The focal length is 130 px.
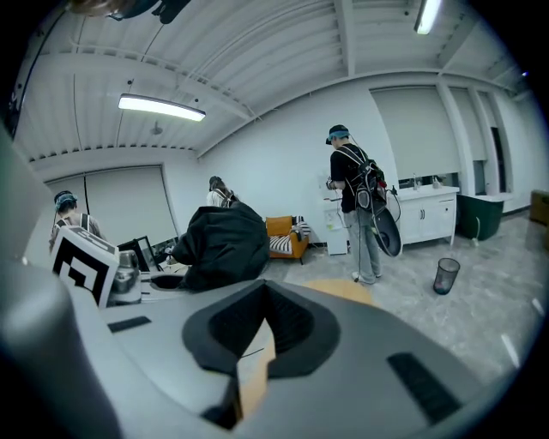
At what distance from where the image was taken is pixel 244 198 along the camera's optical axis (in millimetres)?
2675

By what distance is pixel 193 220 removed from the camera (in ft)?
0.55

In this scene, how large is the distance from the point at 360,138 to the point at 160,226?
4.02 meters

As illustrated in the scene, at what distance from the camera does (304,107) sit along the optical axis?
169.3 cm

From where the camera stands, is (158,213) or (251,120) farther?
(158,213)

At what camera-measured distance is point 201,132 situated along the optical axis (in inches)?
88.49

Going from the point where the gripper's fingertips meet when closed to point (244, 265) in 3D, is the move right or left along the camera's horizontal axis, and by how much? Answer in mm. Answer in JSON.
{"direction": "left", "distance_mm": 24}

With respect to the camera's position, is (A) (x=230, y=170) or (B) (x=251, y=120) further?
(A) (x=230, y=170)

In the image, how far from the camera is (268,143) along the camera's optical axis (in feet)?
7.01

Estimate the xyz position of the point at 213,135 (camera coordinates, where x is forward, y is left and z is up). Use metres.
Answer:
(2.488, 1.242, 1.941)

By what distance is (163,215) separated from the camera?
242.1cm

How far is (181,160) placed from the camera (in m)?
2.64

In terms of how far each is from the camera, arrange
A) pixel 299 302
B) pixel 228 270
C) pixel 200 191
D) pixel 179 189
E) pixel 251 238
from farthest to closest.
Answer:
pixel 200 191, pixel 179 189, pixel 251 238, pixel 228 270, pixel 299 302

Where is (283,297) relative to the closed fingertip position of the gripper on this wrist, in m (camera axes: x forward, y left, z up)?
(-0.019, -0.018, -0.003)

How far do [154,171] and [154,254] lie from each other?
1.84 meters

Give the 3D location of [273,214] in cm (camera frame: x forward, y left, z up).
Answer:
(247.0, -9.2, 11.8)

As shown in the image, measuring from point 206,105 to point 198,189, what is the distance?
1.97 metres

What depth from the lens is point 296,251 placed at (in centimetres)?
177.1

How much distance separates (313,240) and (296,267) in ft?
2.27

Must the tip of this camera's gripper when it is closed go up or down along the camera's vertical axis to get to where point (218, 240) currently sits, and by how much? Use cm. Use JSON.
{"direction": "up", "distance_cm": 2.8}

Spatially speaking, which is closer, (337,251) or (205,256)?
(205,256)

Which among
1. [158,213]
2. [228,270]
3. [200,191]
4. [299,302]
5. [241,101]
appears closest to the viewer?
[299,302]

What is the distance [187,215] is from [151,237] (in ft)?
3.07

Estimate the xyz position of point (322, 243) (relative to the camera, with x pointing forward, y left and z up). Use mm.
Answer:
(2183, -952, -408)

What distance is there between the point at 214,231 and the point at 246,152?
8.654ft

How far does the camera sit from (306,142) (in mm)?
1864

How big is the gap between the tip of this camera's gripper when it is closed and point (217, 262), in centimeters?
6.6
